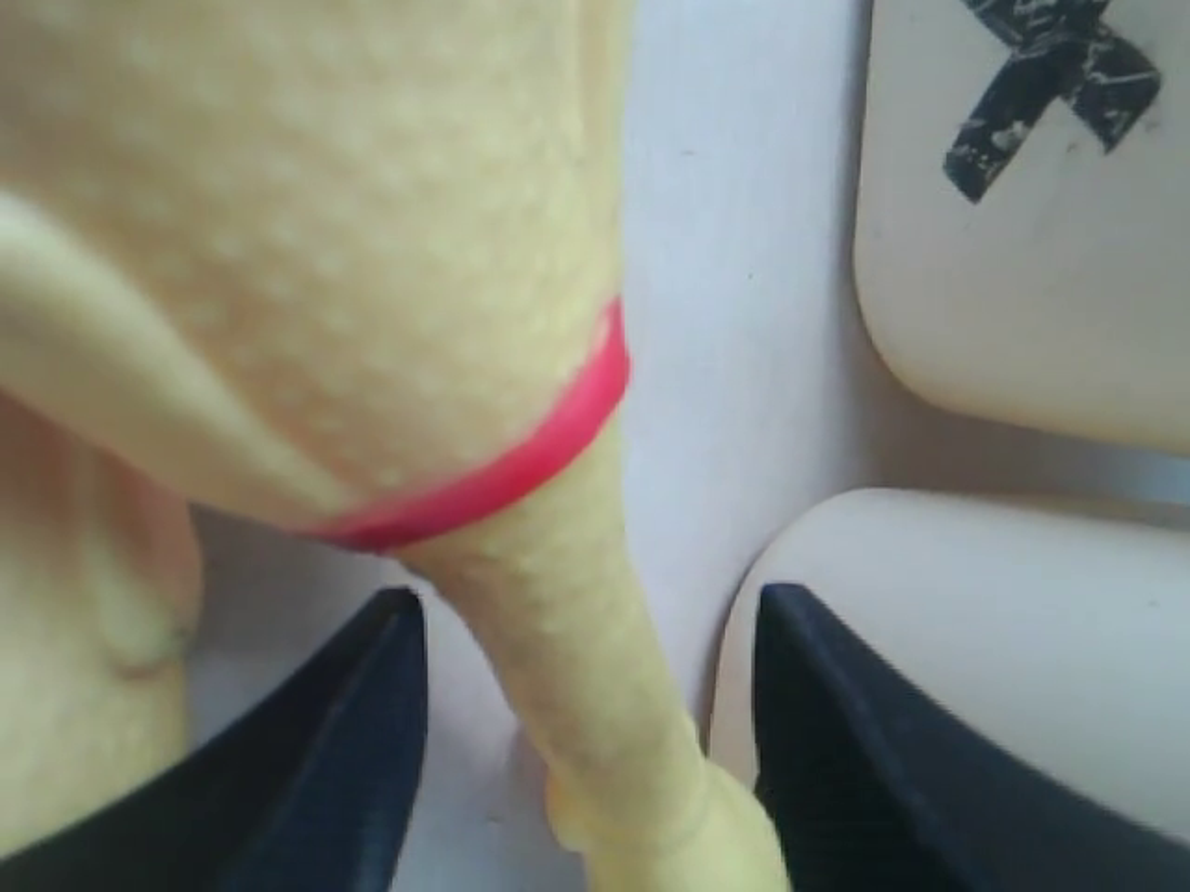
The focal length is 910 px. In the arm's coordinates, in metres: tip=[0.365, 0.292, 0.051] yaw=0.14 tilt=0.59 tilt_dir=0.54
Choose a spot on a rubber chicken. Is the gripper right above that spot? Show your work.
Rubber chicken: at (311, 231)
Where the gripper would land: (577, 645)
Gap right in the picture: about -0.041 m
Gap up in the picture: about 0.051 m
Picture right, in the arm's axes = (cos(yaw), sin(yaw)) = (cos(0.14), sin(0.14)) = (0.990, 0.140)
Picture up, in the arm's axes = (-sin(yaw), cos(yaw)) = (-0.140, 0.990)
Move = gap right * picture right + gap up * picture up = -0.041 * (0.990, 0.140) + 0.051 * (-0.140, 0.990) = (-0.048, 0.045) m
New position = tip + move = (0.365, 0.292) + (-0.048, 0.045) = (0.317, 0.337) m
Distance to move = sqrt((-0.048)^2 + 0.045^2) = 0.066 m
Lined up (within 0.02 m)? 0.066 >= 0.02, so no
